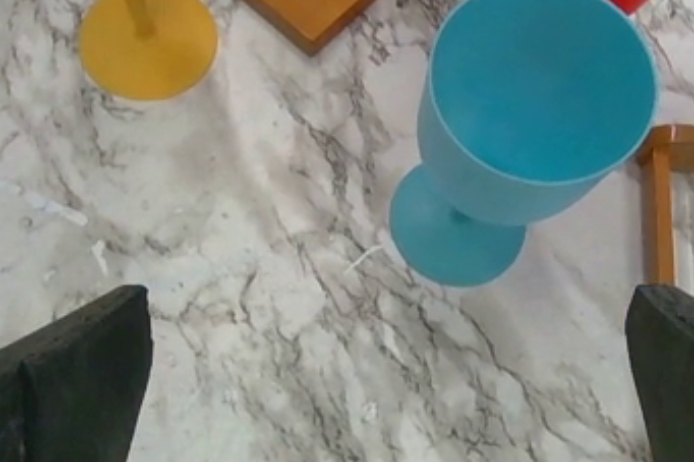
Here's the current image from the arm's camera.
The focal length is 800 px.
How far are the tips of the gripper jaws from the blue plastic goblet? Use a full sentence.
The gap from the gripper tips to the blue plastic goblet is around 20.5 centimetres.
